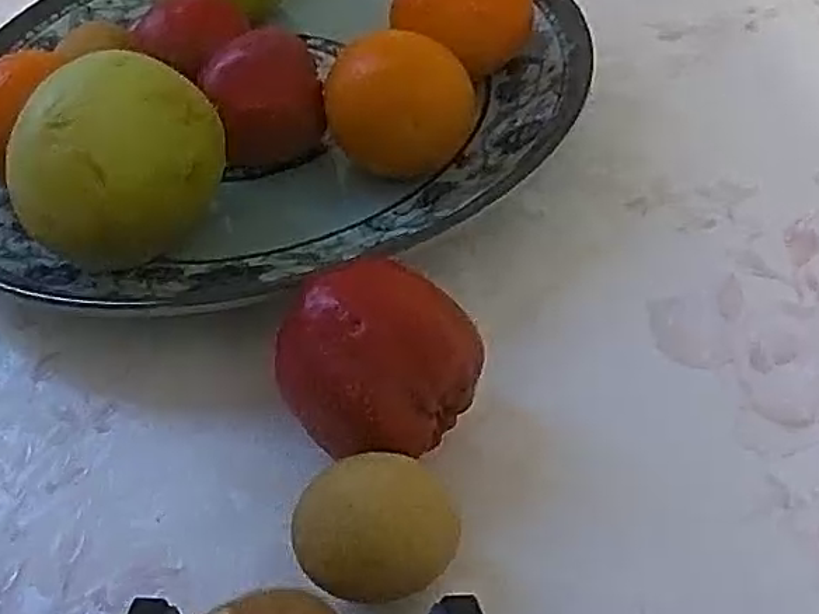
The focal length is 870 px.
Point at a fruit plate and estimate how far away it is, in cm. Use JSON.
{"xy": [279, 227], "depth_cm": 18.4}
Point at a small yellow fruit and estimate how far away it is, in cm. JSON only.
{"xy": [373, 524], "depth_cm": 12.4}
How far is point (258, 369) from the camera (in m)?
0.167
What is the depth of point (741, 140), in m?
0.188
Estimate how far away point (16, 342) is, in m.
0.182
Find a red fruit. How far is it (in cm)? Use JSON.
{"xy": [380, 360], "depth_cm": 13.2}
